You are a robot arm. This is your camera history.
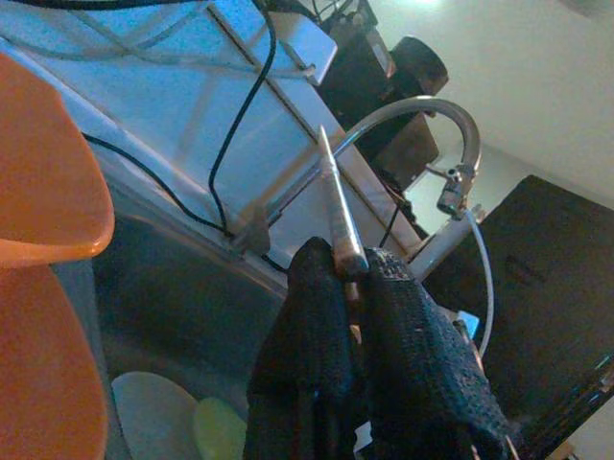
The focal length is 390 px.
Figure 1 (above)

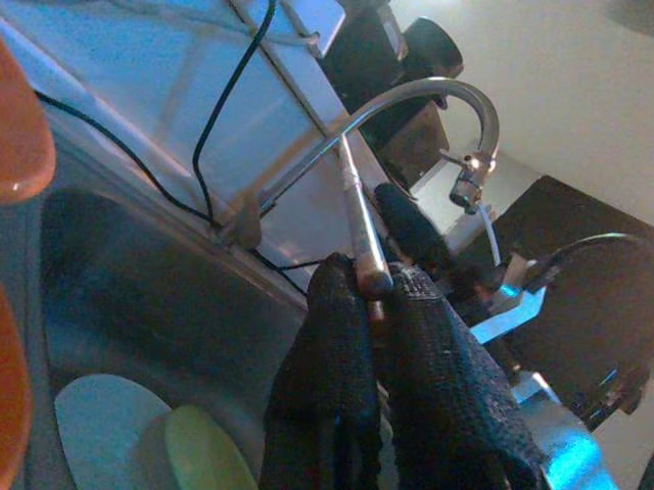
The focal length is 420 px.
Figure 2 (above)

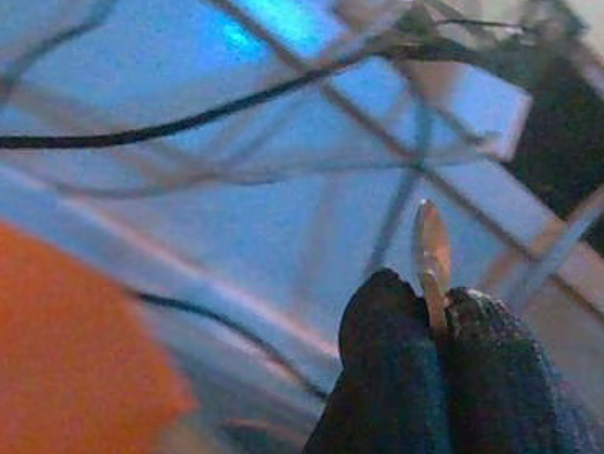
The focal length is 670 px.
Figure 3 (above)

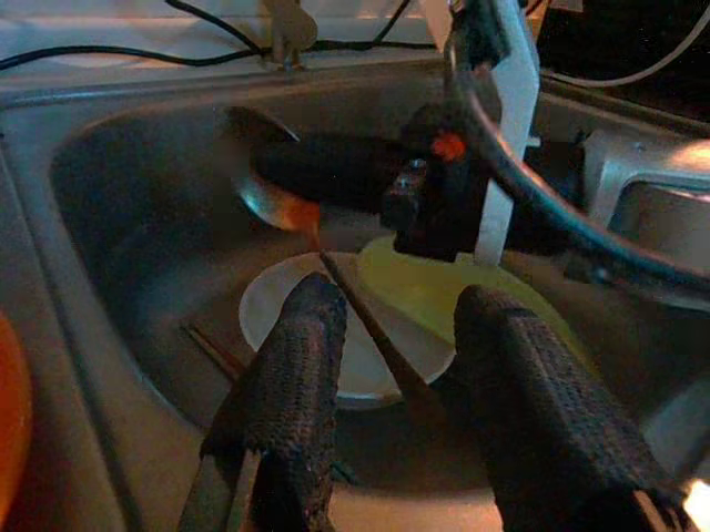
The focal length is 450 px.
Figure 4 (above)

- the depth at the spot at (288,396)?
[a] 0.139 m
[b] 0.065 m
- b
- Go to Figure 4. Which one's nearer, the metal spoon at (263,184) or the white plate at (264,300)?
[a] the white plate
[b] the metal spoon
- b
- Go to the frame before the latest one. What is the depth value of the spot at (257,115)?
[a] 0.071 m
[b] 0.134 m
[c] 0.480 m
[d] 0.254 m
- c
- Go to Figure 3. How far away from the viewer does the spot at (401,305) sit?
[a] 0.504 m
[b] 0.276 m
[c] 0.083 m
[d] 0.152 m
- c
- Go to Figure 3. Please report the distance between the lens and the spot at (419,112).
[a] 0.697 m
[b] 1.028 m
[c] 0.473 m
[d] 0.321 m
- c
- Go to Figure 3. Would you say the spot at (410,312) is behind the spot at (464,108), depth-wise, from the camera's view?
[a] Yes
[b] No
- b
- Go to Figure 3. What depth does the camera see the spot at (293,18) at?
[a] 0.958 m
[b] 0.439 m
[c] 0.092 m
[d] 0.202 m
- b
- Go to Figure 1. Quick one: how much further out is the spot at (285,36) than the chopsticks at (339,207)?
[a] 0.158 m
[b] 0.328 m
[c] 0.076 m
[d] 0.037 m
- b
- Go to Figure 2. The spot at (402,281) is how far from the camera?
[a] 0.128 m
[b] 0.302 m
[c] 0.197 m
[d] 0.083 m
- d
